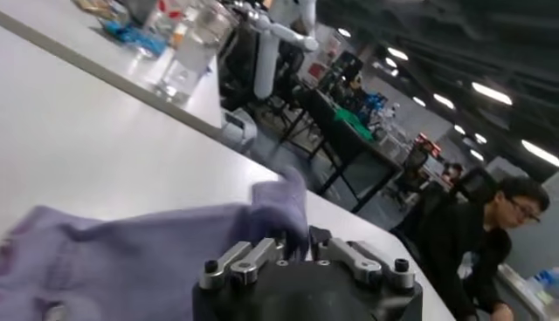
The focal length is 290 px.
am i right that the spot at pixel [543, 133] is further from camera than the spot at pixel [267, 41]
Yes
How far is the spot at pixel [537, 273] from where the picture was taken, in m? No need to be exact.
1.9 m
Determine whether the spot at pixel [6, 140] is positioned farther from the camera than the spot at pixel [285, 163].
No
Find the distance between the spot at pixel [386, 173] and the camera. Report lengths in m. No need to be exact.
2.3 m
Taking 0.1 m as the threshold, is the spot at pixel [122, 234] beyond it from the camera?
Yes
